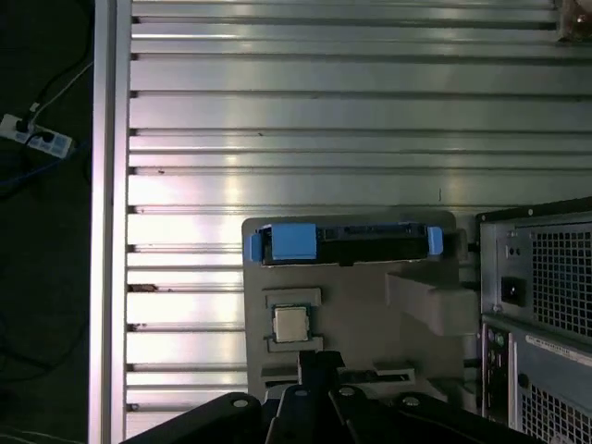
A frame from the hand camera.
<question>The spot at (x=233, y=66) closer than 52cm to the lens? (yes/no)</question>
<answer>yes</answer>
<question>I want to know how far the spot at (x=418, y=337) is from the camera. Tell me briefly.</question>
<answer>The depth at the spot at (x=418, y=337) is 36.7cm.</answer>
<question>What is the distance between the camera and the spot at (x=576, y=110)? Answer in a sentence.</question>
<answer>Seen from the camera, the spot at (x=576, y=110) lies at a depth of 38.9cm.</answer>
<question>How far from the camera would you say the spot at (x=586, y=160) is? Answer in a sentence.</question>
<answer>In this image, the depth of the spot at (x=586, y=160) is roughly 38.7cm.</answer>
